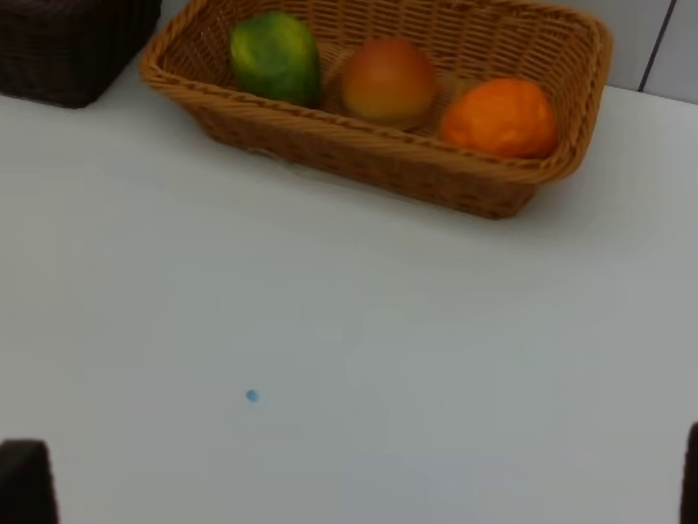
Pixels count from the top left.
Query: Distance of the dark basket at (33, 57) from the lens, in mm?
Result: 542 mm
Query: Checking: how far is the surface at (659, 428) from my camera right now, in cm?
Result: 43.8 cm
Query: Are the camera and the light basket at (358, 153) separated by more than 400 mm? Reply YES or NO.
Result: YES
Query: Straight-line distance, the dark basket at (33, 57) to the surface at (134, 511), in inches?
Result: 12.3 in
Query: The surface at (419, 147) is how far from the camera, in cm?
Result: 48.7 cm
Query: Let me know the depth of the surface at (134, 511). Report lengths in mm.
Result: 390 mm
